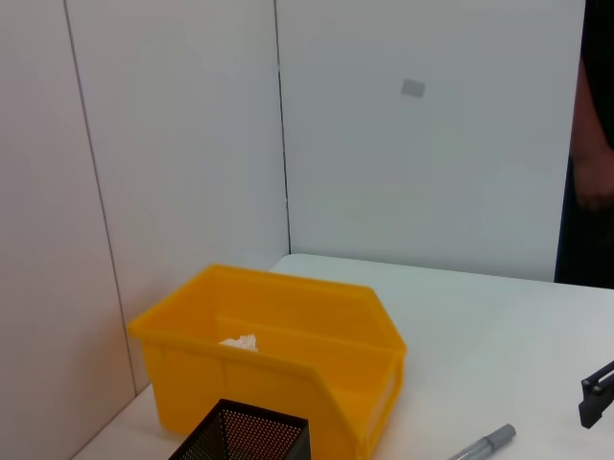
How far does the spot at pixel column 531, row 415 lie from the point of view of this shot? 55.7 cm.
What's the depth of the spot at pixel column 137, row 67 in this frame? 57.3 cm.
I'm trying to tell which is farther from the camera, the spot at pixel column 302, row 44 or the spot at pixel column 192, row 55. The spot at pixel column 302, row 44.
What's the depth of the spot at pixel column 248, row 62 in this frame? 77.7 cm.
Find out if the spot at pixel column 264, row 168 is farther than 40 cm from the camera
(Y/N) Y.
What is the true 3D distance from the spot at pixel column 302, row 44 to the spot at pixel column 264, row 168? 18.2 cm.
Depth to the spot at pixel column 67, row 303, please. 51.7 cm.
